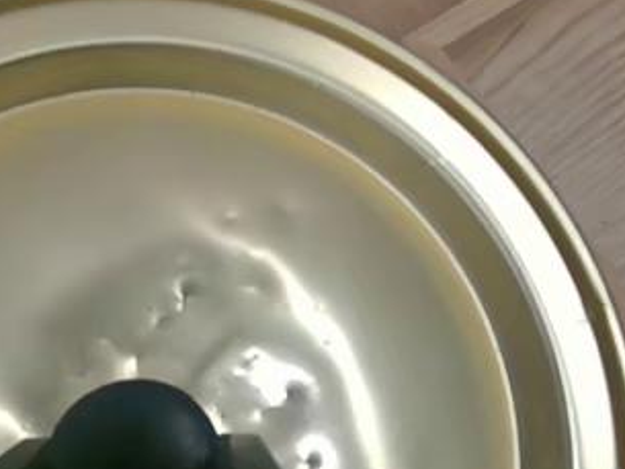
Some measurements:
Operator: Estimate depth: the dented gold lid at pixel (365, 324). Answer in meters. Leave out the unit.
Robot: 0.142
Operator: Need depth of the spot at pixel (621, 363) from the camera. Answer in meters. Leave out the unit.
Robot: 0.147
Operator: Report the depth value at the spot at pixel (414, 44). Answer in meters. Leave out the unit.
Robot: 0.216
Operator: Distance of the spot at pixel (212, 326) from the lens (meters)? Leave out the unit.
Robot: 0.140
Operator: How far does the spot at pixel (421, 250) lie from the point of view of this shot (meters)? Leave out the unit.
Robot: 0.149
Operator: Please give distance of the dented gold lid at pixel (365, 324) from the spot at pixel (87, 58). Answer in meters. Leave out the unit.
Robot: 0.069
